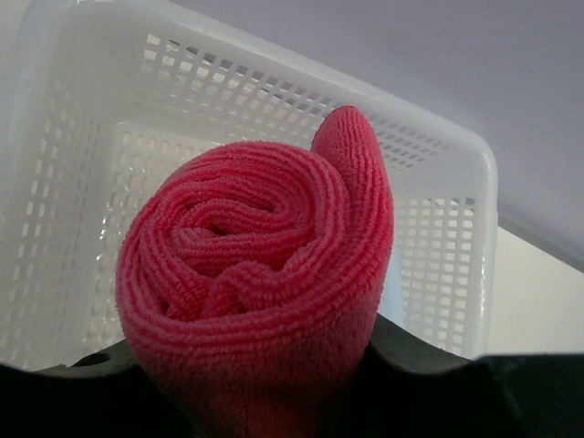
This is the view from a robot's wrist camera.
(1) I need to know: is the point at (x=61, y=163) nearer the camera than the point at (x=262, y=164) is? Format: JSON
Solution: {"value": false}
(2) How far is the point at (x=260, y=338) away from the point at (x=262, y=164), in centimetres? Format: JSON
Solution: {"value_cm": 4.1}
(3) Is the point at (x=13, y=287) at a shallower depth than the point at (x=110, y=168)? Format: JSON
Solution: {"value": true}
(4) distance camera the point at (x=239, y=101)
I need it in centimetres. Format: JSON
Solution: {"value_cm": 25.7}
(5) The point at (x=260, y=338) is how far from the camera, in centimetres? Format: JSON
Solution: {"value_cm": 6.3}
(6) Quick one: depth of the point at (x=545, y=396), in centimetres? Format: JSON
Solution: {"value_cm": 3.2}
